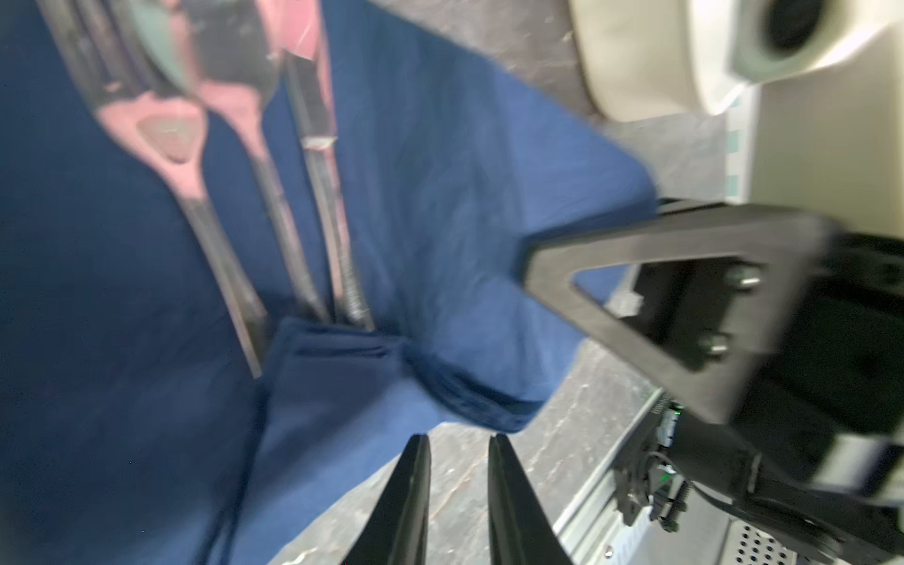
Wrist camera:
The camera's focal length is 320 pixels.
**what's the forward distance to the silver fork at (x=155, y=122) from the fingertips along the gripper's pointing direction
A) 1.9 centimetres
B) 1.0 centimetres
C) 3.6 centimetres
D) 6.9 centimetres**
C

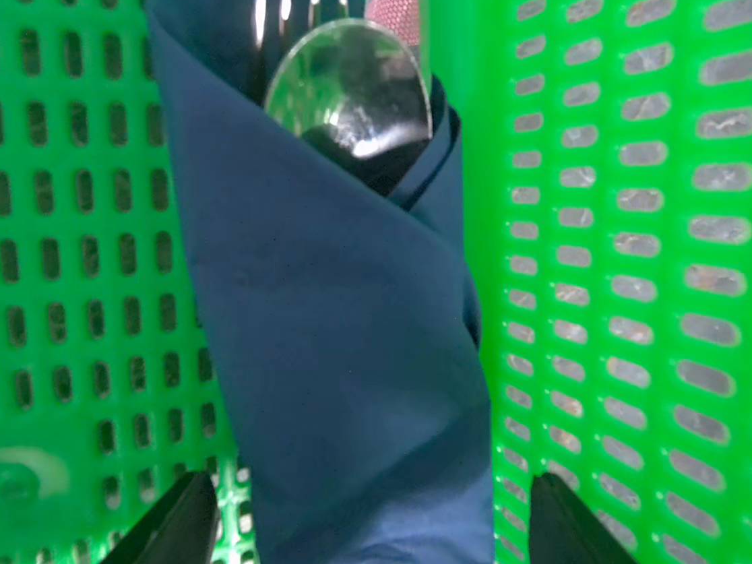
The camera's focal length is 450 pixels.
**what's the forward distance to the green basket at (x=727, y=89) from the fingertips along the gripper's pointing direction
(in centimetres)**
0.9 centimetres

